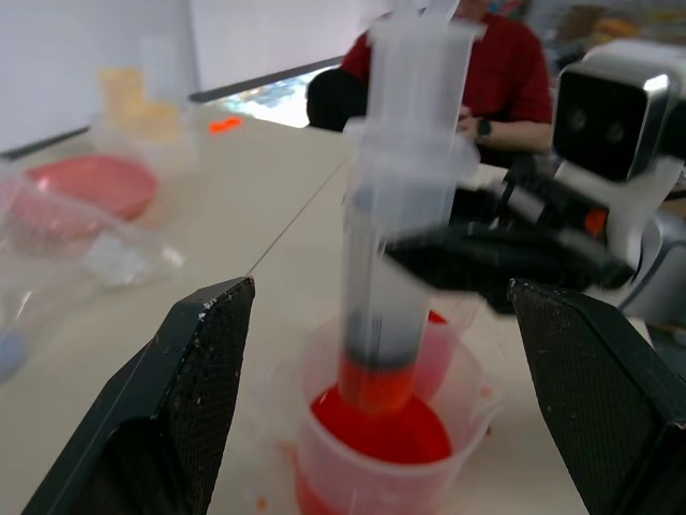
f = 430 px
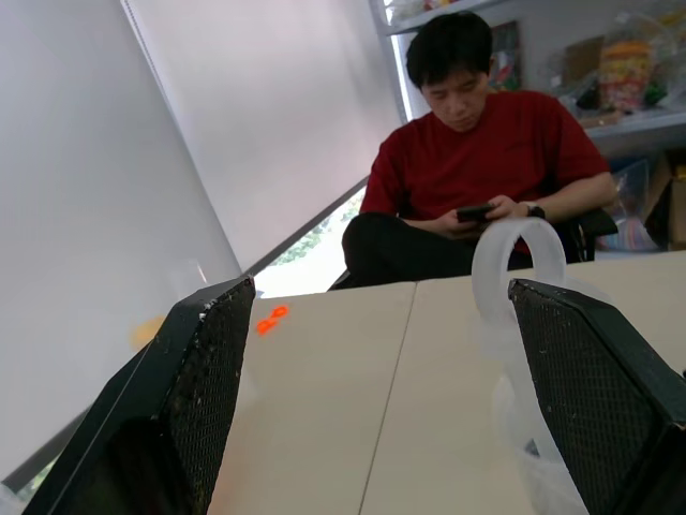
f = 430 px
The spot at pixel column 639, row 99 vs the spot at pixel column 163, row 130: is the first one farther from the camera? Yes
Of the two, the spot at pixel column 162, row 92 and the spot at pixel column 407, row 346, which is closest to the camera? The spot at pixel column 407, row 346 is nearer.
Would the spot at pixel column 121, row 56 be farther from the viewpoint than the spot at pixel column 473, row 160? No
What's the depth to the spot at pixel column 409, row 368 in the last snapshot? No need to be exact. About 0.47m from the camera.
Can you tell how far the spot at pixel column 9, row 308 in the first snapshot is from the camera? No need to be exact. Depth: 0.30m.
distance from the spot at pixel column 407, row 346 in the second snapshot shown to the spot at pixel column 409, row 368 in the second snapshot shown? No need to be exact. ~0.04m
